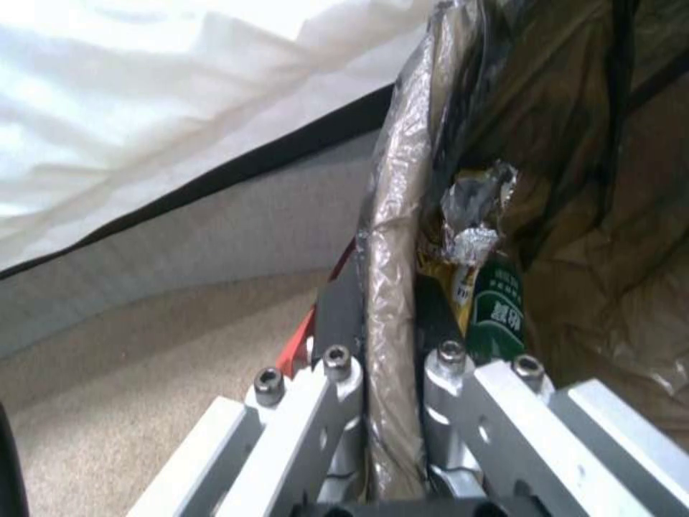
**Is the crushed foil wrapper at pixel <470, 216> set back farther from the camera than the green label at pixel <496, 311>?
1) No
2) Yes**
1)

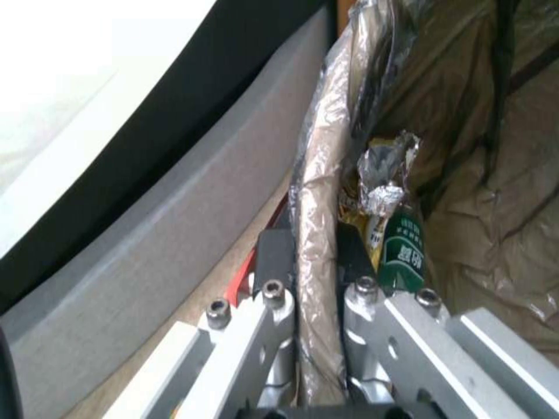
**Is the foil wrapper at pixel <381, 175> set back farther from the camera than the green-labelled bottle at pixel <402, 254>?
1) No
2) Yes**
1)

